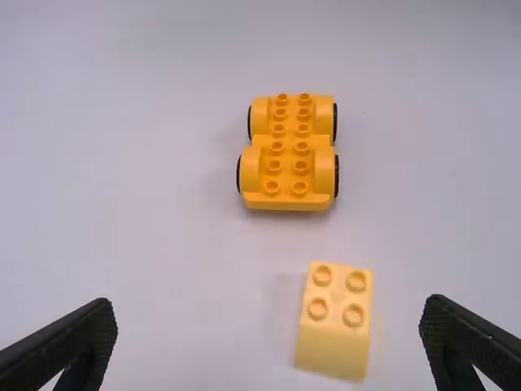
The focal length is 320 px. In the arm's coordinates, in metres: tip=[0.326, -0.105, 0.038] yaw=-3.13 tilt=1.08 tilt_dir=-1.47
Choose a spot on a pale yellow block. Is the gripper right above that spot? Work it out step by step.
Pale yellow block: pixel (334, 327)
Spot straight below the gripper: (292, 352)
Offset right in the picture ~ 0.020 m
Offset up in the picture ~ 0.007 m
Picture right, in the arm's axes = (cos(yaw), sin(yaw)) = (cos(-3.13), sin(-3.13)) = (-1.000, -0.012)
Picture up, in the arm's axes = (-sin(yaw), cos(yaw)) = (0.012, -1.000)
Move = offset right * picture right + offset up * picture up = 0.020 * (-1.000, -0.012) + 0.007 * (0.012, -1.000) = (-0.020, -0.007) m
Goal = tip + move = (0.326, -0.105) + (-0.020, -0.007) = (0.306, -0.112) m
Distance to move = sqrt((-0.020)**2 + (-0.007)**2) = 0.021 m
Lined up (within 0.02 m)? 0.021 >= 0.02, so no
